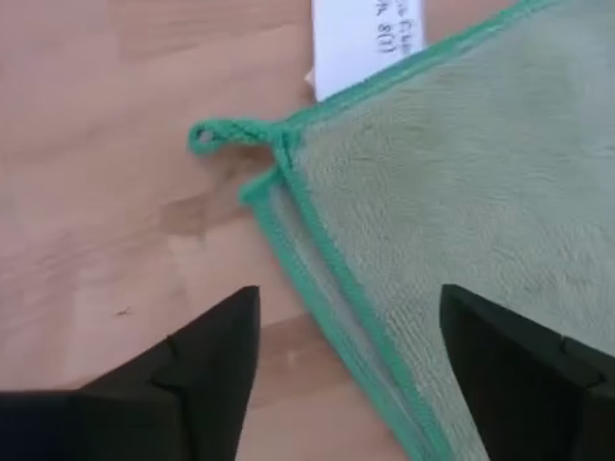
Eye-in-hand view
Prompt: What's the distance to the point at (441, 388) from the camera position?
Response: 13.6 cm.

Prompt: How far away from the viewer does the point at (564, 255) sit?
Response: 13.7 cm.

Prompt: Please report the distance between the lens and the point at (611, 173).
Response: 13.8 cm.

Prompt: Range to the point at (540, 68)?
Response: 13.6 cm.

